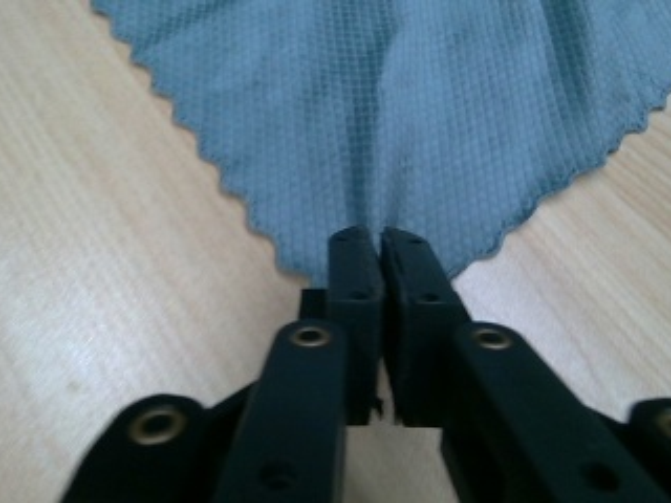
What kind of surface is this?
It is a light-coloured surface with a wood-grain look.
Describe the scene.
A black gripper reaches in from the bottom of the view, with its fingers closed together at the corner of a blue cloth. The cloth has a fine grid texture and a wavy edge, and it lies on a light wood-grain surface.
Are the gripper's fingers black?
Yes, the gripper's fingers are black.
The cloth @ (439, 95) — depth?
Its depth is about 5.3 in.
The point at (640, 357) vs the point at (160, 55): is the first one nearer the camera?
yes
